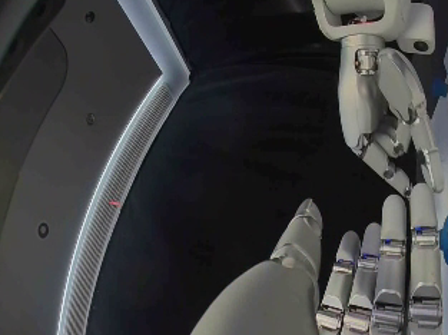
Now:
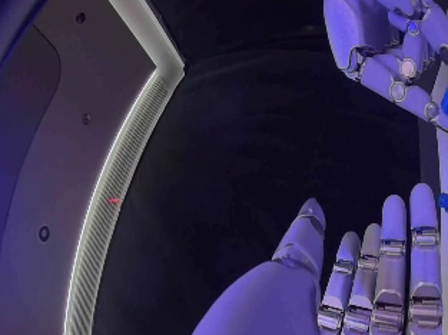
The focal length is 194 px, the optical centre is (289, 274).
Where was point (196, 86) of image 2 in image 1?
[201, 96]
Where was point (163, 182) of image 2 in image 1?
[164, 189]
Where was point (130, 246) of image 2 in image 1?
[128, 250]
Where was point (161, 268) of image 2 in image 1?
[157, 275]
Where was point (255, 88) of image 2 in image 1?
[258, 102]
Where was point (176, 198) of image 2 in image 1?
[175, 206]
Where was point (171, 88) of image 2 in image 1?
[175, 95]
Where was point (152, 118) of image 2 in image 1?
[156, 123]
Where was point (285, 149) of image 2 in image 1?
[284, 166]
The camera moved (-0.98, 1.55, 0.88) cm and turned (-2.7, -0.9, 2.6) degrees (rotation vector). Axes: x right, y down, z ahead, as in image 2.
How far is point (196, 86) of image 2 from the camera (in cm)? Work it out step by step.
In image 1: (201, 96)
Lens distortion: too large to triangulate
Estimated depth ≈ 97.8 cm
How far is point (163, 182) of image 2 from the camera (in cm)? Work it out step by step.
In image 1: (164, 189)
Lens distortion: too large to triangulate
Estimated depth ≈ 86.3 cm
